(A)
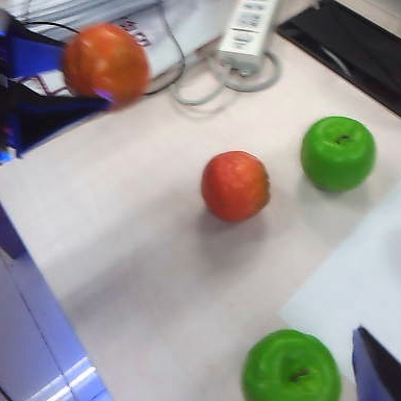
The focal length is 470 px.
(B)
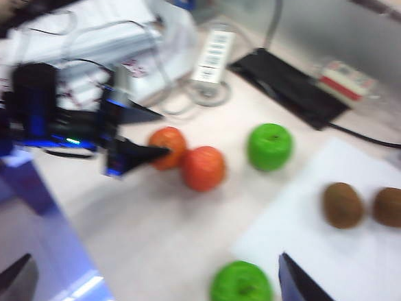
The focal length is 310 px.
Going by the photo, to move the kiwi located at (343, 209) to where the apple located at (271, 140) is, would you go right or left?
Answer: left
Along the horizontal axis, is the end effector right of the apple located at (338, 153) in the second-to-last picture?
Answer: no
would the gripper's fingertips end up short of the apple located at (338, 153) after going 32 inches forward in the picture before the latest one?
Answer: no
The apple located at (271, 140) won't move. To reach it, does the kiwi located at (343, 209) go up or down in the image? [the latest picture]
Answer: up
